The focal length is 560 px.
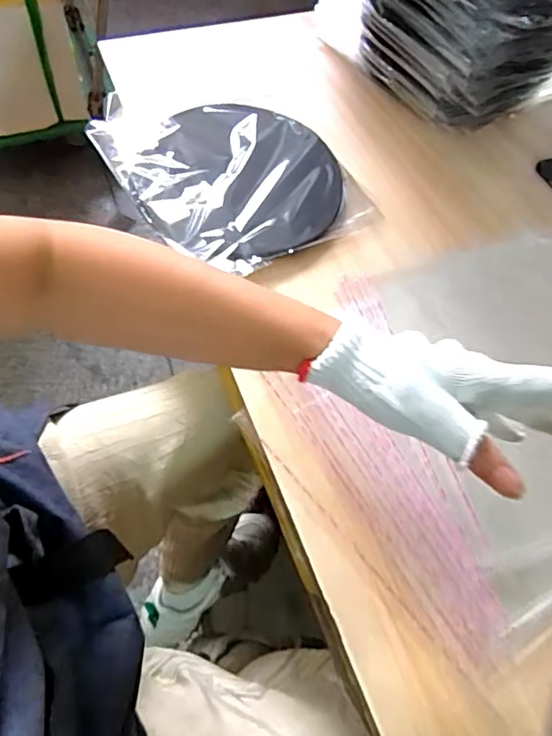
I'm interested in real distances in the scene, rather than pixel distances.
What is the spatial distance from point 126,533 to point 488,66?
0.634m

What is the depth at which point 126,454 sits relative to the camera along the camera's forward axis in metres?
0.569

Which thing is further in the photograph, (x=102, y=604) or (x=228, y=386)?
(x=228, y=386)

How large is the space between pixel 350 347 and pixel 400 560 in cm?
23.3

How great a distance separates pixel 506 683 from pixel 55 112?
5.096 ft

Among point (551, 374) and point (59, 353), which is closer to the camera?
point (551, 374)

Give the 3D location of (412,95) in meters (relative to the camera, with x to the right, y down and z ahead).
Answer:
(0.174, -0.351, 0.674)

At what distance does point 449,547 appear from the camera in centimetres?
49.5

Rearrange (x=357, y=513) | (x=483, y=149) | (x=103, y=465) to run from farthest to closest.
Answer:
(x=483, y=149), (x=103, y=465), (x=357, y=513)

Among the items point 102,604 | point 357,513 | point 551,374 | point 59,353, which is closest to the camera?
point 551,374

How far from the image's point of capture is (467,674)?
0.467m

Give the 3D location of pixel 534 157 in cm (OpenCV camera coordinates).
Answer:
(33.7, -27.9, 71.5)

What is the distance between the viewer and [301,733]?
51.3 cm

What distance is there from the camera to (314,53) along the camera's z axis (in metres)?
0.783

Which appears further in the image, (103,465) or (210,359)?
(103,465)

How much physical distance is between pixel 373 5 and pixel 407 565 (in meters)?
0.629

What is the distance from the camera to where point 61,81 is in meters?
1.354

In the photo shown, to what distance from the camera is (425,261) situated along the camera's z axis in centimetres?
61.1

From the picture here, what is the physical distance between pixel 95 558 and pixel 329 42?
2.448 feet

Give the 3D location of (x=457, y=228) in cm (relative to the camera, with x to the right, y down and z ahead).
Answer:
(20.6, -16.3, 63.4)

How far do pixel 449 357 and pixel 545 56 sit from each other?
0.512 m

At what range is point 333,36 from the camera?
2.512 ft

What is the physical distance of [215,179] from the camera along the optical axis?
0.613 m
